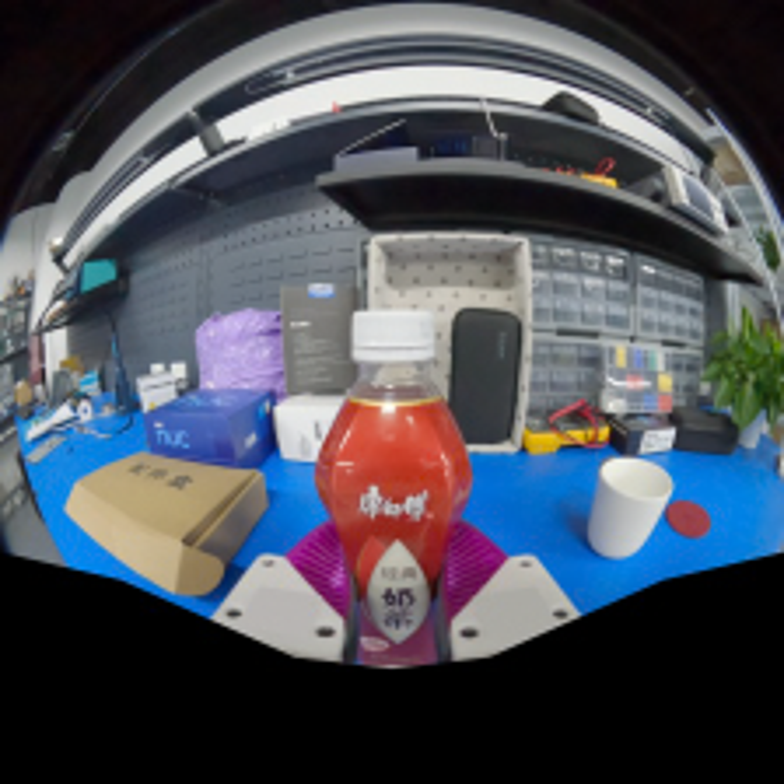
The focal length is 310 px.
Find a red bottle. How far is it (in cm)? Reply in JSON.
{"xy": [393, 470], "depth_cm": 8.8}
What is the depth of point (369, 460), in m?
0.089
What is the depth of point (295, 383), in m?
0.519
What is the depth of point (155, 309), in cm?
85.2
